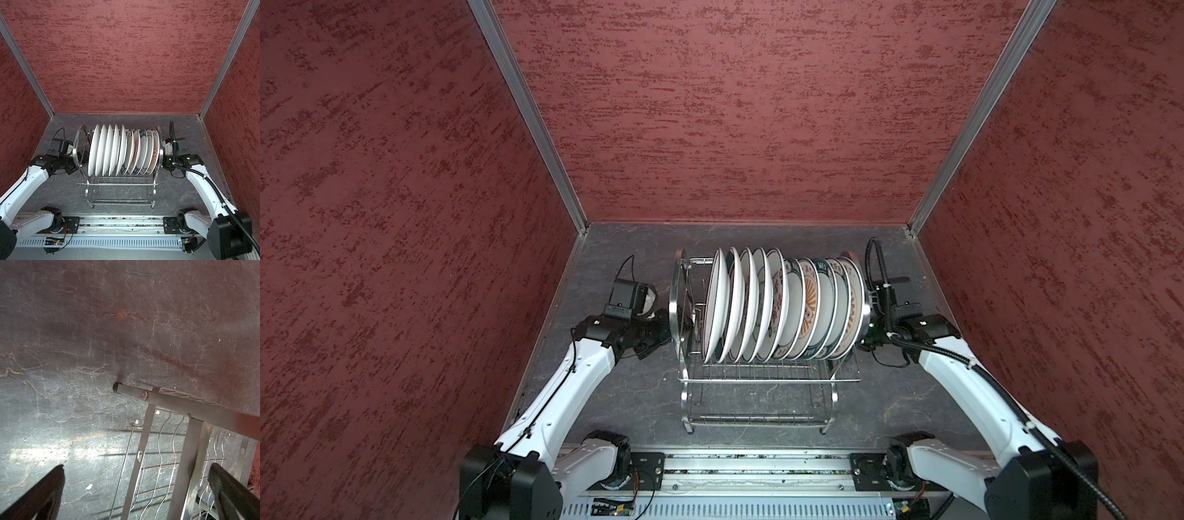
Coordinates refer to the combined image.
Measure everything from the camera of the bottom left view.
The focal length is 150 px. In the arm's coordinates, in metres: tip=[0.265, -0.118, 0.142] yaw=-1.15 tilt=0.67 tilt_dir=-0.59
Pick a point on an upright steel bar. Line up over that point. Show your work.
Upright steel bar: at (192, 451)
Going straight down, the gripper lands at: (84, 416)
Gap right in the picture ≈ 0.038 m
Gap up in the picture ≈ 0.007 m, ignoring height (the point only appears below the landing spot because of the viewpoint)
Picture right, in the arm's axes = (cos(yaw), sin(yaw)) = (cos(-1.15), sin(-1.15)) = (0.408, -0.913)
Picture up, in the arm's axes = (-sin(yaw), cos(yaw)) = (0.913, 0.408)
Move = gap right · picture right + gap up · picture up = 0.038 · (0.408, -0.913) + 0.007 · (0.913, 0.408) = (0.022, -0.032) m
New position = tip + move = (0.265, -0.118) + (0.022, -0.032) = (0.287, -0.150) m
Length of the move = √(0.022² + (-0.032)²) = 0.039 m
Lined up before moving (within 0.02 m)? 0.039 ≥ 0.02, so no
